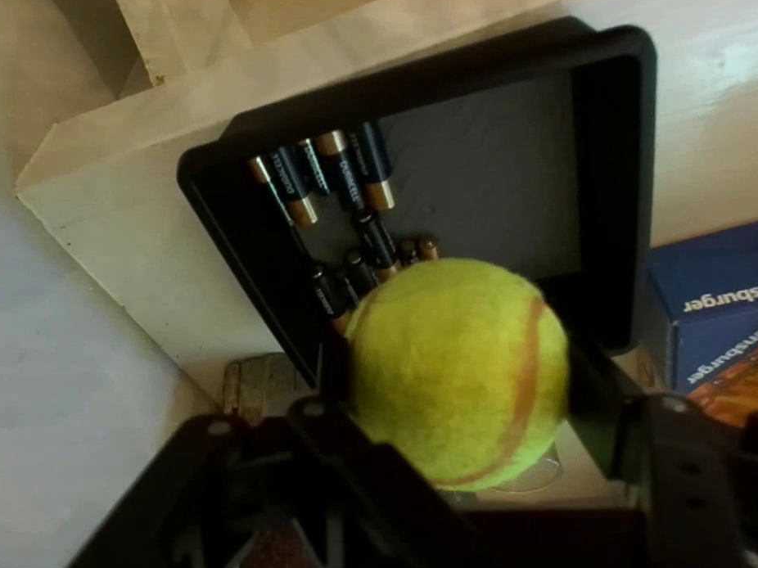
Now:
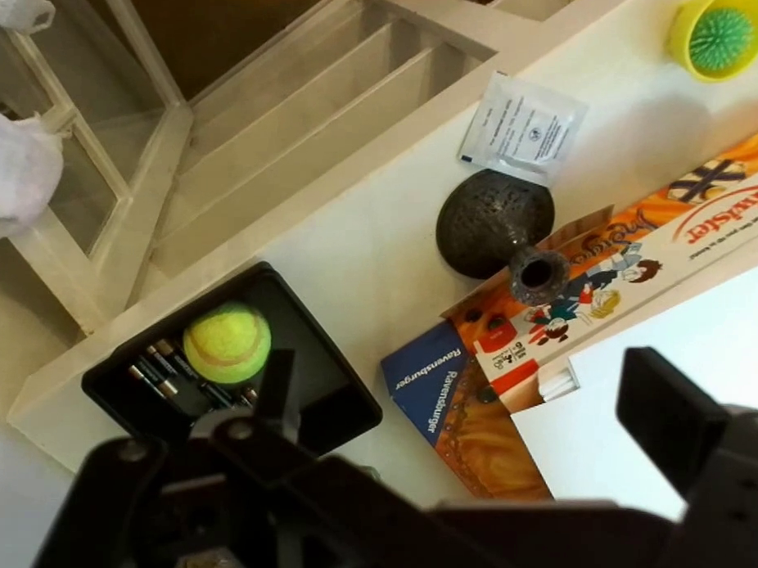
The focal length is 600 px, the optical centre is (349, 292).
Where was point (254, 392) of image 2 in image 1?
[435, 251]
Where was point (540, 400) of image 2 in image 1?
out of view
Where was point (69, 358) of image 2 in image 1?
[124, 114]
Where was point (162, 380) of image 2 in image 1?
[299, 196]
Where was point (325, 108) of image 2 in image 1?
out of view
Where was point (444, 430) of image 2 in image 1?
[710, 383]
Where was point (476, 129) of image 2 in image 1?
out of view
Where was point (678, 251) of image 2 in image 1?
out of view
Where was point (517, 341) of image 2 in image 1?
out of view
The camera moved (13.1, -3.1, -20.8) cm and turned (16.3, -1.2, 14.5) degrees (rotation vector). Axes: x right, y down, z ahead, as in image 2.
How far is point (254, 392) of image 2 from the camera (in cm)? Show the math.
Same point in image 1: (435, 251)
Lens distortion: small
Corrected for the turn = (435, 251) rotated by (-16.3, 1.2, -14.5) degrees = (458, 399)
Shift in x = 458 − 254 = 204 px
Pixels from centre = 458 − 349 = 109 px
Depth = (focal length × move right − pixels from centre × move ahead) ÷ shift = (600 × 13.1 − 109 × (-20.8)) ÷ 204 = (7860 − (-2267.2)) ÷ 204 = 10127.2 ÷ 204 = 49.6 cm
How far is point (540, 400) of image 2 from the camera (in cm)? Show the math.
Same point in image 1: out of view, so can't triangulate
Estimated depth ≈ 41.9 cm
